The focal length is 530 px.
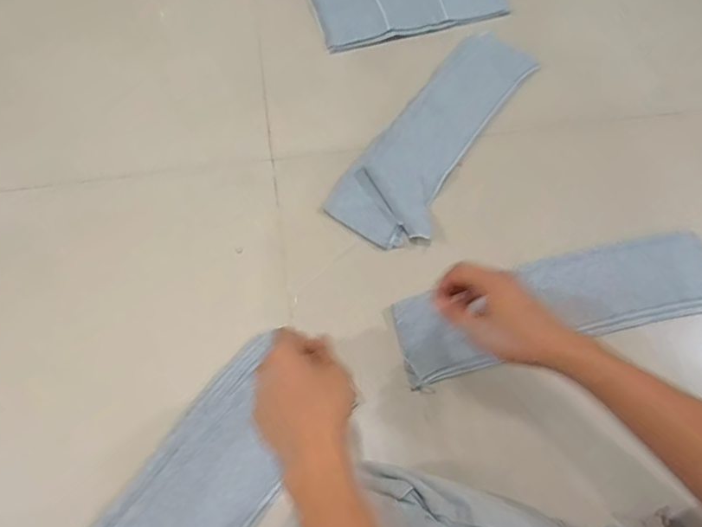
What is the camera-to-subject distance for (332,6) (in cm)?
86.2

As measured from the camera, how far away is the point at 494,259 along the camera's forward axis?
0.68 m

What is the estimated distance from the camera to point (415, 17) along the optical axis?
84.1cm

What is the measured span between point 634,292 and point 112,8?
3.122 feet

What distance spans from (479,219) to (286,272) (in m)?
0.28

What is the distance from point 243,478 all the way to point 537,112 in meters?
0.62

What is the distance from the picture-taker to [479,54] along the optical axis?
77.8 cm

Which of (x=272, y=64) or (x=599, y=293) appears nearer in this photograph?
(x=599, y=293)

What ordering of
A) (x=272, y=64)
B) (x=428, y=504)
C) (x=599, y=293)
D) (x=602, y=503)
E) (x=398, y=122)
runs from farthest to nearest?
(x=272, y=64), (x=398, y=122), (x=599, y=293), (x=602, y=503), (x=428, y=504)

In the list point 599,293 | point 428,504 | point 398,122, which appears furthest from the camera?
point 398,122

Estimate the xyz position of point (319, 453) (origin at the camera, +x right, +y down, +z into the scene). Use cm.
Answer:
(-2.2, 13.3, 36.9)

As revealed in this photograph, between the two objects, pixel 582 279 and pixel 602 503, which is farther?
pixel 582 279

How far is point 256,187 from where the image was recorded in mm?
697

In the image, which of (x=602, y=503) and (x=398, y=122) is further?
(x=398, y=122)

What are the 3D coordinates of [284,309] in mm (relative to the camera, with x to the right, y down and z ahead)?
(-77, 54, 622)

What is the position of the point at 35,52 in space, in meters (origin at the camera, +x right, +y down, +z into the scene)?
(-0.536, -0.359, 0.949)

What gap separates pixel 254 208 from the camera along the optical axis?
2.227 feet

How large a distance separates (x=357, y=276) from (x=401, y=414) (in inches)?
6.79

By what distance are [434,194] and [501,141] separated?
157 mm

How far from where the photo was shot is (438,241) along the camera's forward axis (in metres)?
0.66

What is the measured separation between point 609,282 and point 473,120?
0.960 feet

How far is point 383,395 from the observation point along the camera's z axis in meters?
0.57

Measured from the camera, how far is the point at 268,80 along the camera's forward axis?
0.80 metres
